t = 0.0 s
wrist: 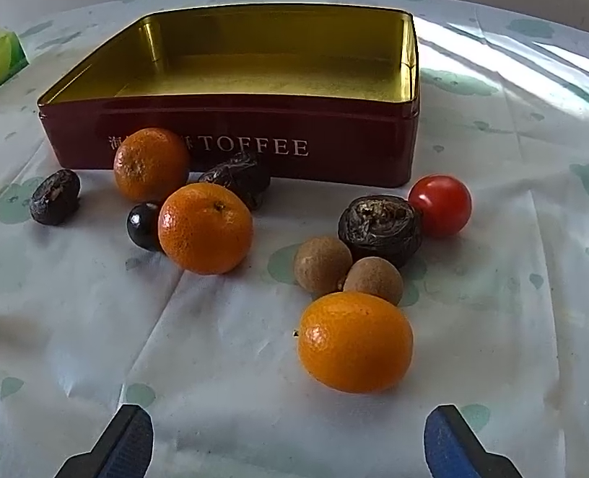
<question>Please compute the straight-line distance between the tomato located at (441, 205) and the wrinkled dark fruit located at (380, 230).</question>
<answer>approx. 1.4 inches</answer>
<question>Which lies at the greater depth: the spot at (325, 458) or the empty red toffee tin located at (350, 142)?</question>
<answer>the empty red toffee tin located at (350, 142)</answer>
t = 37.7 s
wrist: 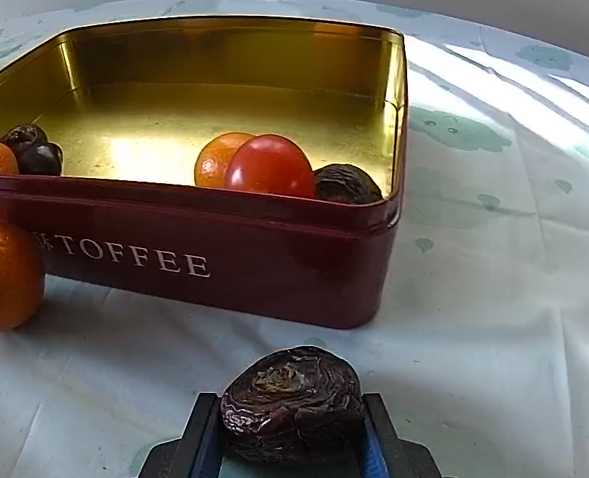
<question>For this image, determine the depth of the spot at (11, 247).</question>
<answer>approx. 5.1 inches</answer>
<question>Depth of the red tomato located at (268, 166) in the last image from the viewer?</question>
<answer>approx. 5.4 inches</answer>
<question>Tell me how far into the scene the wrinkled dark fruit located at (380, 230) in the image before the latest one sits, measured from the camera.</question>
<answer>approx. 7.3 inches</answer>
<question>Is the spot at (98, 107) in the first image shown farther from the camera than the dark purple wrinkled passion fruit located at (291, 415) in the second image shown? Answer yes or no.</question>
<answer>yes</answer>
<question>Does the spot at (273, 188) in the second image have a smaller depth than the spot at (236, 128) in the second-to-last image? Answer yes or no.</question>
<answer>yes</answer>
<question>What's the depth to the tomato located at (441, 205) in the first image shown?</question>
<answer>approx. 7.7 inches</answer>
